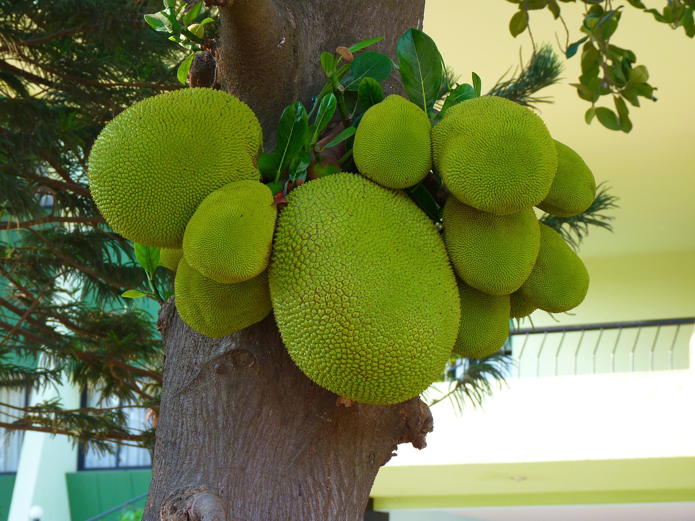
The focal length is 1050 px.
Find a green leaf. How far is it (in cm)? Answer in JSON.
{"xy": [419, 68], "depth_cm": 170.4}
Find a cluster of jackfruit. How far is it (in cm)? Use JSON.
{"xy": [349, 231], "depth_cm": 147.3}
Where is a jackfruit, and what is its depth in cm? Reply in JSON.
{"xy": [362, 290], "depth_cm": 142.9}
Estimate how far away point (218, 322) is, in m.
1.545
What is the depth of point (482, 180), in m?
1.494
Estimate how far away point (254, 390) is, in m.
1.614
